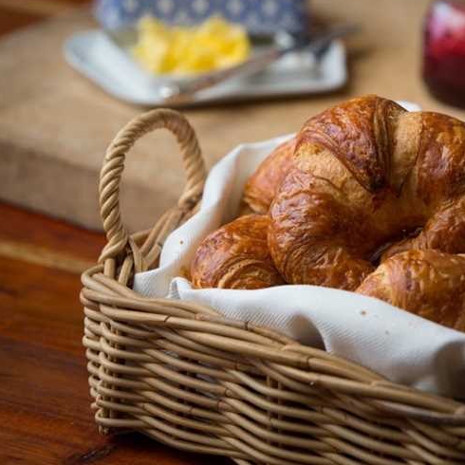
The camera depth at the butter dish at (231, 90) is 126 centimetres.
The depth of the surface at (344, 6) is 144 centimetres.
The estimated depth of the white cloth napkin from the camera is 90 centimetres.
Of the yellow butter and the golden croissant at (381, 191), the one with the larger depth is the yellow butter.
In the comparison between the surface at (223, 379) and the surface at (47, 2), the closer to the camera is the surface at (223, 379).
